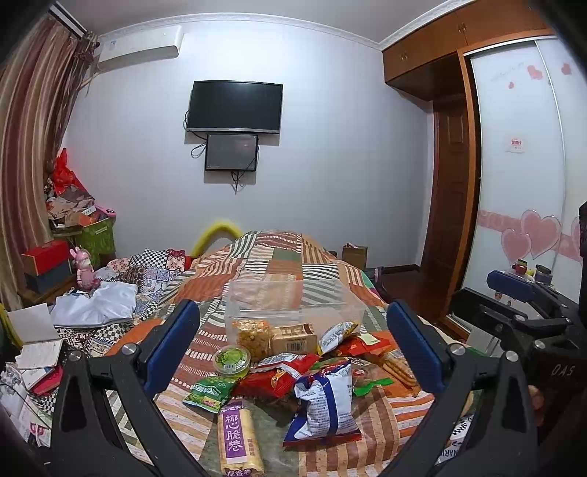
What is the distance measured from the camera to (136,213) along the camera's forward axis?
1.53m

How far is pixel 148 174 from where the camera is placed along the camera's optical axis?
148.5cm

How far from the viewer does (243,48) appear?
1.40 meters

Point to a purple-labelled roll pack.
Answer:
(239, 437)

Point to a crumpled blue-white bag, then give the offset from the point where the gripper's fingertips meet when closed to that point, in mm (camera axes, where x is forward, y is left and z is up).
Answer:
(327, 404), offset (56, -34, -139)

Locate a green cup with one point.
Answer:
[232, 360]

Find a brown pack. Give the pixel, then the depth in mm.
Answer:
(294,339), 331 mm

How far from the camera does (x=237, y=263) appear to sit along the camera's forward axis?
2.543 feet

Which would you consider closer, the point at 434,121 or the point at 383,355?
the point at 383,355

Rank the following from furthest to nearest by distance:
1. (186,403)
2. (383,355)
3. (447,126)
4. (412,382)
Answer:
(447,126) > (383,355) > (412,382) > (186,403)

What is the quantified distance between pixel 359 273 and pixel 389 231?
159.0cm

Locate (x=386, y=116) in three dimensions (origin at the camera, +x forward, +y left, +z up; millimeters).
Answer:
(1875, -915, 1189)

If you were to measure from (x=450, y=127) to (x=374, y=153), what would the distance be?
961mm

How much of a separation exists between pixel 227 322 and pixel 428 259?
97.16 inches

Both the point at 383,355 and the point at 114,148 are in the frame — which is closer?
the point at 383,355

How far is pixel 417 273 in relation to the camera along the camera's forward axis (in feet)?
7.56

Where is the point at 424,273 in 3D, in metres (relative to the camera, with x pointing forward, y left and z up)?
(2.252, -1.488, -0.421)

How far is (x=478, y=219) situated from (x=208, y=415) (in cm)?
158.2

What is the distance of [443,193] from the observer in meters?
1.96

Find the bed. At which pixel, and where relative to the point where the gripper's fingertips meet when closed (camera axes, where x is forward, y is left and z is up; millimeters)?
[279,257], offset (694, 55, -40)

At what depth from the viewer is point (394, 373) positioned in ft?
0.92

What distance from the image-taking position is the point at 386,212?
2.13m

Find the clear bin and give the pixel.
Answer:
[294,305]
